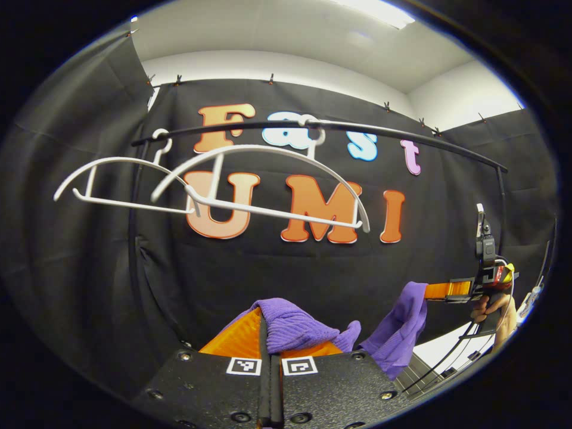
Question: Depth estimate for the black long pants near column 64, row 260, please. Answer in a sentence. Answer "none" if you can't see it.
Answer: none

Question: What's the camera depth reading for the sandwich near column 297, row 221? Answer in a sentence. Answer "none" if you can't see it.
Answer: none

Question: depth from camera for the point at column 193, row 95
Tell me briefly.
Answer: Somewhere near 74.7 centimeters.

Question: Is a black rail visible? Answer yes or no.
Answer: yes

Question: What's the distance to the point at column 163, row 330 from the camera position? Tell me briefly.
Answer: Approximately 58.2 centimeters.

